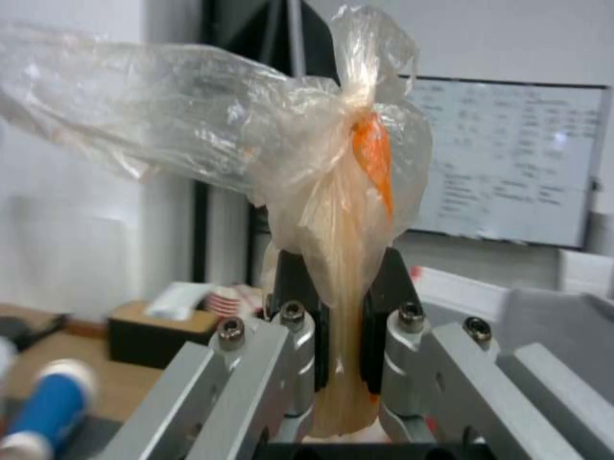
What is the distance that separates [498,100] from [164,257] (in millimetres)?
2372

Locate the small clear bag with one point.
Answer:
(332,165)

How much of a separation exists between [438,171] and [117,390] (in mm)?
2264

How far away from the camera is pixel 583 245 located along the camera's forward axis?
227.9 cm

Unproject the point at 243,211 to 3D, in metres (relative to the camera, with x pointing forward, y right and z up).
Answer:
(1.370, -0.287, 0.064)

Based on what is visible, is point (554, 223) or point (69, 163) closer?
point (69, 163)

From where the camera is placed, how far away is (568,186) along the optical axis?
2.240 meters

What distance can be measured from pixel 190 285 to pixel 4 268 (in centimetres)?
52.5

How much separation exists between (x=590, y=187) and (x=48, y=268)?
3.088 meters

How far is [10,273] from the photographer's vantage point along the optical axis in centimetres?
84.1

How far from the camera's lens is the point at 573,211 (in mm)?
2258

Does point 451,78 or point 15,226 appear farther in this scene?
point 451,78

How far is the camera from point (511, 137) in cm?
224.5

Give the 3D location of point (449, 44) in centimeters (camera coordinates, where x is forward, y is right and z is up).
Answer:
(224.4, 103.1, 102.5)

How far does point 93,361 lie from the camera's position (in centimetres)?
67.5

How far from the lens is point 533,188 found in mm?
2268

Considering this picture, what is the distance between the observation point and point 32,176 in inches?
31.01
